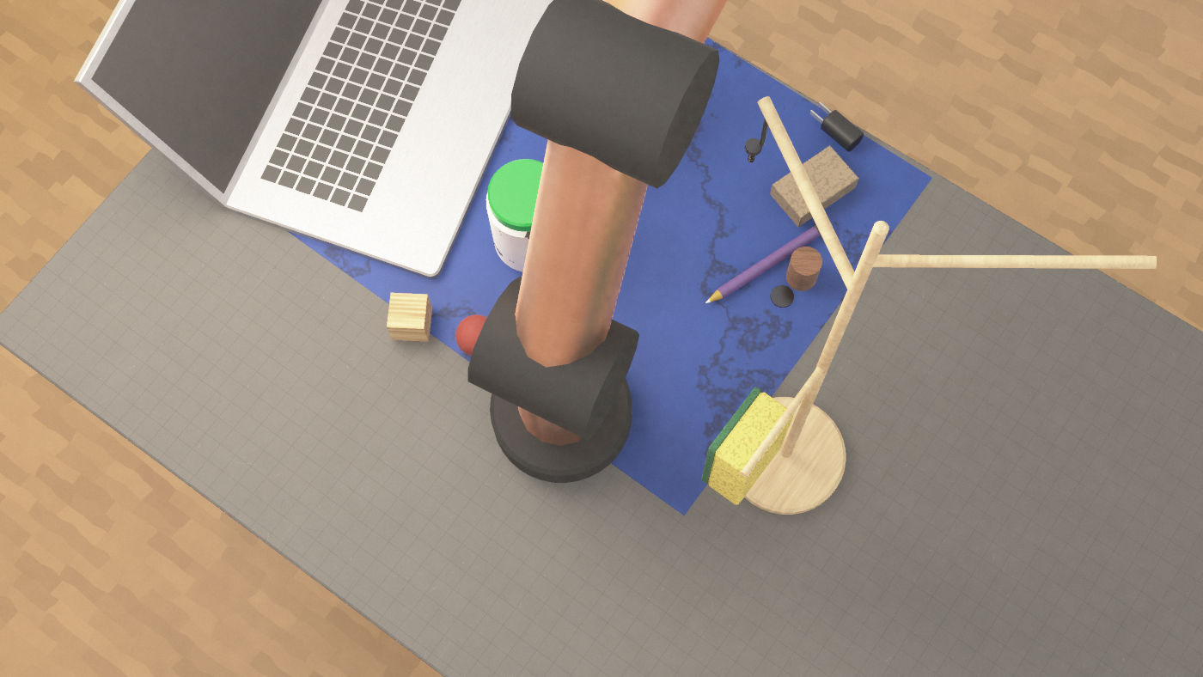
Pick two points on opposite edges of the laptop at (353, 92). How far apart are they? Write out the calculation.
True size ≈ 38.1 cm
Opposite edges: (113, 11), (498, 142)
Apparent size = √((498 − 113)² + (142 − 11)²) = 407 px
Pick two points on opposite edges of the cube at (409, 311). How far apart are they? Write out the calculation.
True size ≈ 4.4 cm
Opposite edges: (408, 340), (410, 294)
Apparent size = √((410 − 408)² + (340 − 294)²) = 46 px
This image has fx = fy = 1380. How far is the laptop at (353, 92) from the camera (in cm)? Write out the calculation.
Depth = focal length × true size ÷ apparent size = 1380 × 38.1 ÷ 407 = 129.2 cm
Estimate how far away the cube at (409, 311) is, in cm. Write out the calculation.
Depth = focal length × true size ÷ apparent size = 1380 × 4.4 ÷ 46 = 132.0 cm
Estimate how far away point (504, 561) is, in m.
1.26
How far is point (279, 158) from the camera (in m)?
1.39
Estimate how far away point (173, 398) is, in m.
1.32
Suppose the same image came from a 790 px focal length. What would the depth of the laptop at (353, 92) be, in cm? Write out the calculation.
Depth = focal length × true size ÷ apparent size = 790 × 38.1 ÷ 407 = 74.0 cm
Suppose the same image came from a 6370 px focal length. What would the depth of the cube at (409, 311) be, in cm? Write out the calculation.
Depth = focal length × true size ÷ apparent size = 6370 × 4.4 ÷ 46 = 609.3 cm
